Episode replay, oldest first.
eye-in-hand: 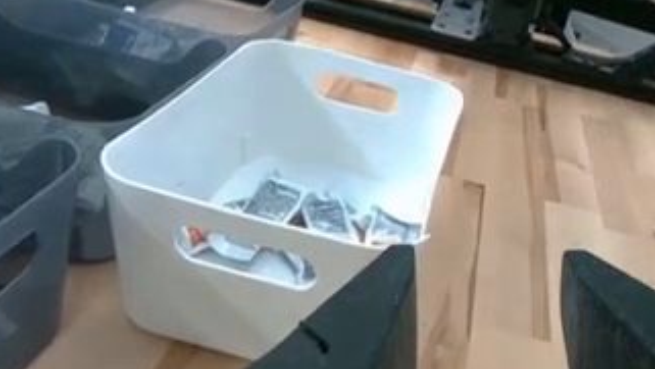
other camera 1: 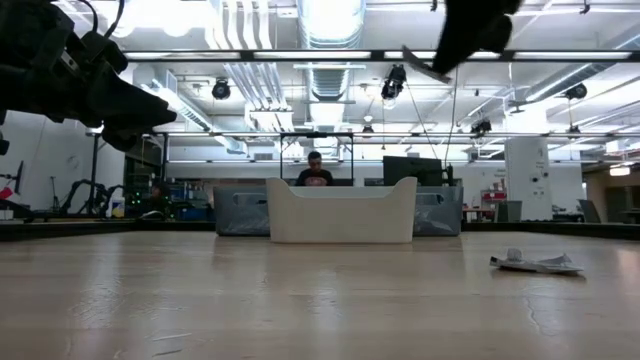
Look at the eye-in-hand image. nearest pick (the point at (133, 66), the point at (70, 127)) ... the point at (70, 127)
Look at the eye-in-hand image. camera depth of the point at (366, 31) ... 0.786 m
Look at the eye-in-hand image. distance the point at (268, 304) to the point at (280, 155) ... 0.186 m
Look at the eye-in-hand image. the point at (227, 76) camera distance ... 0.418 m
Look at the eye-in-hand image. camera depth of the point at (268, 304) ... 0.316 m
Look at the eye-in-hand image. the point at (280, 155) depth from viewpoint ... 0.486 m
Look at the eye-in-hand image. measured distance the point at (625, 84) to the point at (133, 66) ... 0.527 m
